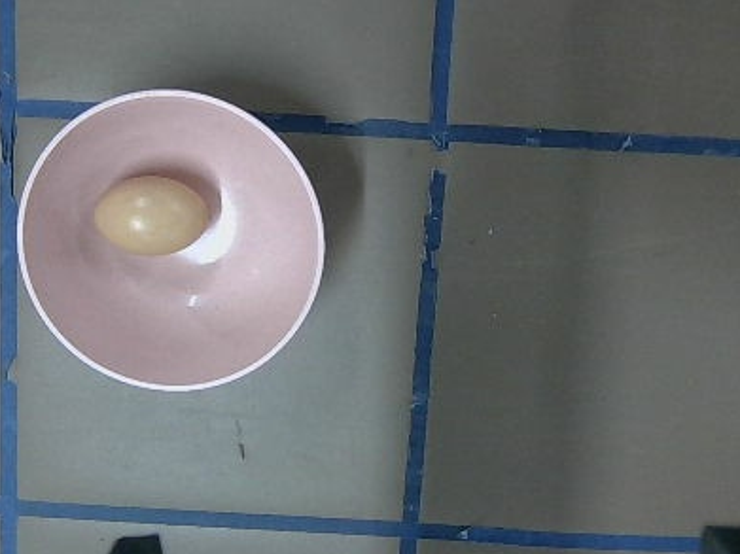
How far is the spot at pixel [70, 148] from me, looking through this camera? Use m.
About 0.429 m
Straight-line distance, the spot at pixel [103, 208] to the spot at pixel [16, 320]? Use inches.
About 4.0 in
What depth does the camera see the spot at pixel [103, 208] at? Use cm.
About 45.4 cm
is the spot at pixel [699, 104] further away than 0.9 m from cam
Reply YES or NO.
NO
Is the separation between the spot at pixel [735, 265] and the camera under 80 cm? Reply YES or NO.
YES
